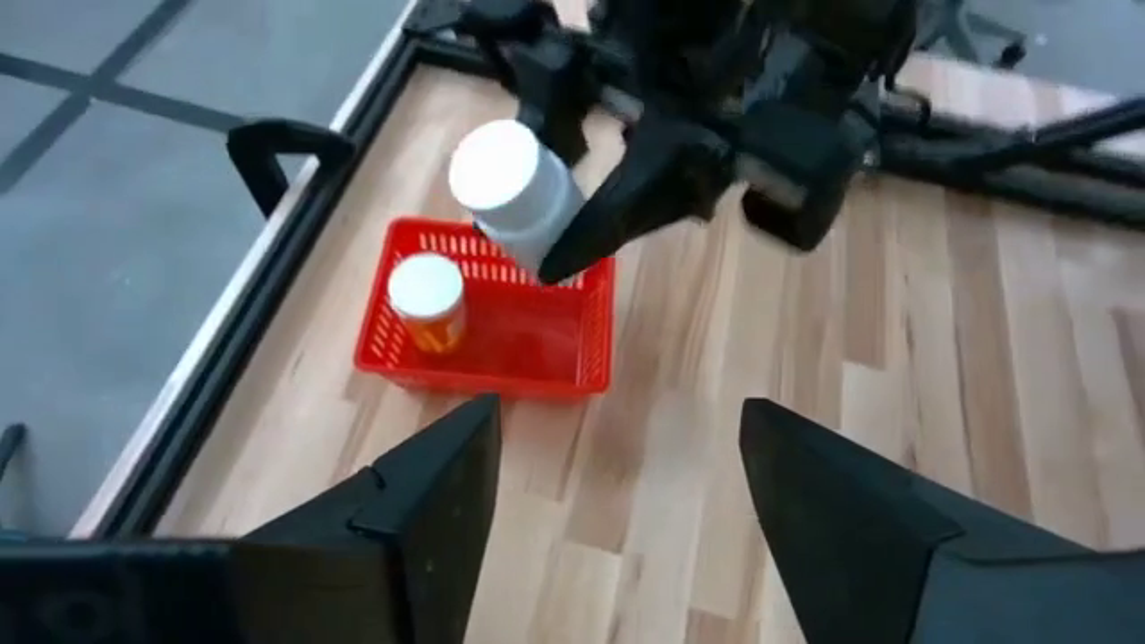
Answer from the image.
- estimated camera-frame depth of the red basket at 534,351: 41cm
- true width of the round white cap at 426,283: 4cm
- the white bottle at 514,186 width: 5cm
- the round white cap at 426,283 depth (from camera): 35cm
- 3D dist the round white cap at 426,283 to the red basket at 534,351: 10cm
